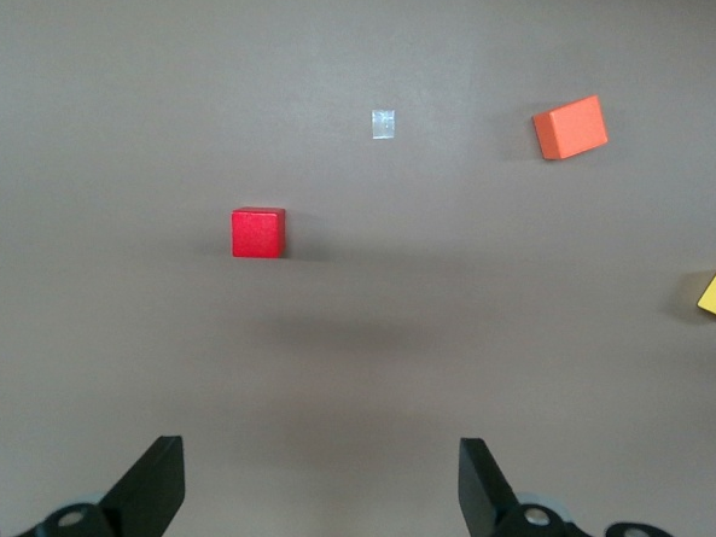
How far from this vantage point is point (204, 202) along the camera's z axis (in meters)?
0.538

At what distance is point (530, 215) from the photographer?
541mm

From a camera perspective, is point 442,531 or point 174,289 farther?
point 442,531

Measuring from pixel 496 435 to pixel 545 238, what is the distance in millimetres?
259

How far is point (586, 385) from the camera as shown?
587 millimetres

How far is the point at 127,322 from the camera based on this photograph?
0.570 m

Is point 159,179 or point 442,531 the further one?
point 442,531

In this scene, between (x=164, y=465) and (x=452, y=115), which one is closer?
(x=164, y=465)

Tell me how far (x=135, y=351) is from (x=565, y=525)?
575 mm

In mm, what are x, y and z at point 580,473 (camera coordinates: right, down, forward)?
(293, 271, 615)

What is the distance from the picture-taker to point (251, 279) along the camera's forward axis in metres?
0.558

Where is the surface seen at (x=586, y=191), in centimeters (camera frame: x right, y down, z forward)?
(26.0, -8.8, 53.5)

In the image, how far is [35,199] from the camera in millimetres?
537

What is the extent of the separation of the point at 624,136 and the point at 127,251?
586mm

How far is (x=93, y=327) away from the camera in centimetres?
57.1

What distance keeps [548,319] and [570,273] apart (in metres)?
0.061

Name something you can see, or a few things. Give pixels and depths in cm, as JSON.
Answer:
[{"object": "orange cube", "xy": [570, 127], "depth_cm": 47.2}, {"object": "red block", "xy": [260, 232], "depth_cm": 49.4}]

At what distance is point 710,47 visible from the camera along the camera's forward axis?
502 millimetres
